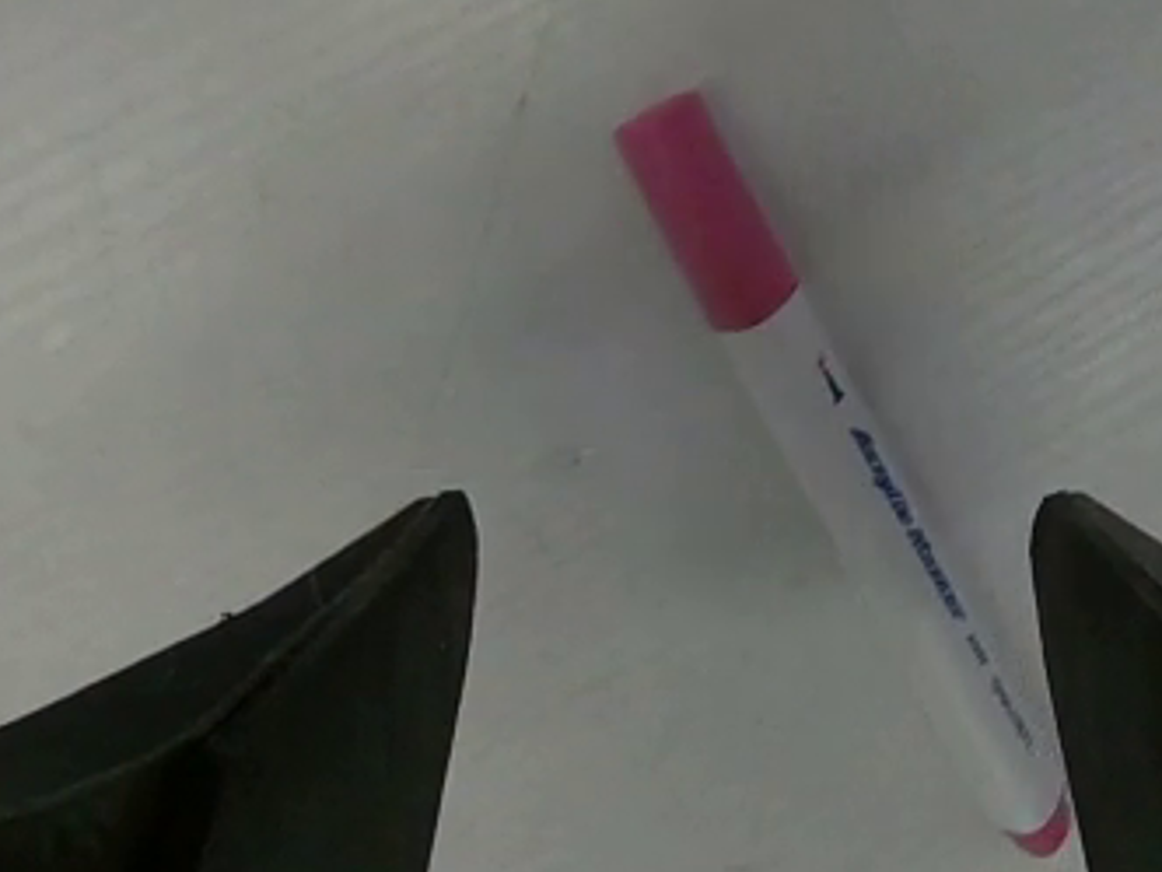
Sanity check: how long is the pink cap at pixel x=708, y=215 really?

Somewhere around 31 millimeters.

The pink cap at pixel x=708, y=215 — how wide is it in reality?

About 13 millimeters, judging by the image.

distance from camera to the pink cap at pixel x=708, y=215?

180 millimeters.

